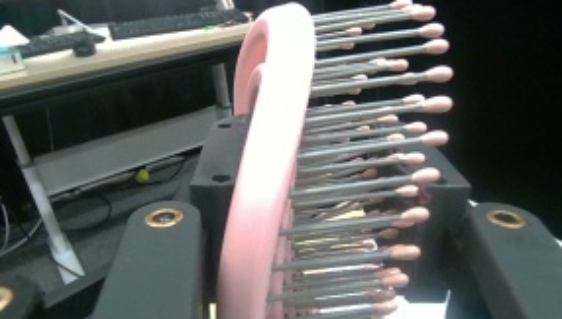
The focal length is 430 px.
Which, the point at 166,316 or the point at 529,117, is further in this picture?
the point at 529,117

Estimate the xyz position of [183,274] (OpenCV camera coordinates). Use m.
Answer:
(-0.015, 0.017, 0.063)

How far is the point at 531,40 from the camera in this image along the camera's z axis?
1.062 meters

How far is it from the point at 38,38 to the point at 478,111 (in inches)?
54.18

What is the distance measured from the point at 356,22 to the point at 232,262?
0.081 meters

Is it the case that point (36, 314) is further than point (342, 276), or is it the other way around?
point (342, 276)

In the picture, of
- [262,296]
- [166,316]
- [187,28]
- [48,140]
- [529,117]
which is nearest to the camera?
[166,316]

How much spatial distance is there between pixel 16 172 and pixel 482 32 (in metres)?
1.582

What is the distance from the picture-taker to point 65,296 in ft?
0.234

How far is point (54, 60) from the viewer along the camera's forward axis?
1.108 meters

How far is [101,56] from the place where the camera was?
44.32 inches

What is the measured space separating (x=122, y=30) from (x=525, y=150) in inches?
48.01

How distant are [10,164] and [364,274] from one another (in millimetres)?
1750

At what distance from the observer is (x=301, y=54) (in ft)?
0.284

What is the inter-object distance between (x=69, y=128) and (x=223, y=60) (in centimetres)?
83.3

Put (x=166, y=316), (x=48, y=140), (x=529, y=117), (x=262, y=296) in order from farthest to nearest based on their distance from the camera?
(x=48, y=140), (x=529, y=117), (x=262, y=296), (x=166, y=316)

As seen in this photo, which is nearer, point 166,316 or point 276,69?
point 166,316

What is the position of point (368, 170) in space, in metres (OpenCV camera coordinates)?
(0.020, 0.003, 0.097)

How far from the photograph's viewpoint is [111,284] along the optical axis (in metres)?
0.061

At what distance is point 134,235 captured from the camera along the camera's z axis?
0.239 feet

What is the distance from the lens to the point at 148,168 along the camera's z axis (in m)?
2.172

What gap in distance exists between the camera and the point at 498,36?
3.742ft

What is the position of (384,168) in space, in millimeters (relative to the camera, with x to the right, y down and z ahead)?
(23, 2, 97)
